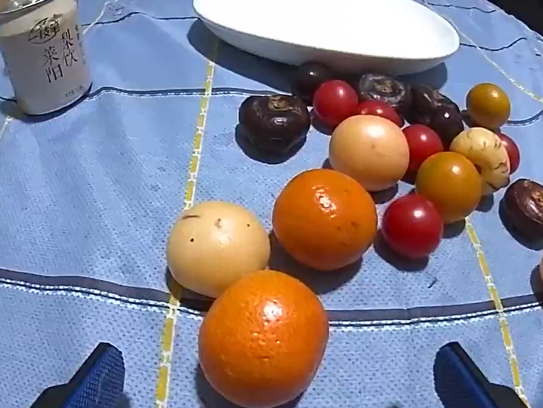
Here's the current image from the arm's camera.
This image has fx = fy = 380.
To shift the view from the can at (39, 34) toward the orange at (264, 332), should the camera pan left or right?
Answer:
right
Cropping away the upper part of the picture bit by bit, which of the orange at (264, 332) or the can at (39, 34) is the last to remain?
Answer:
the orange
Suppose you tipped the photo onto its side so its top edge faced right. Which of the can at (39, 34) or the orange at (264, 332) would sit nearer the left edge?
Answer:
the orange
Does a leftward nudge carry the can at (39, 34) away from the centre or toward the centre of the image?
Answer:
away from the centre
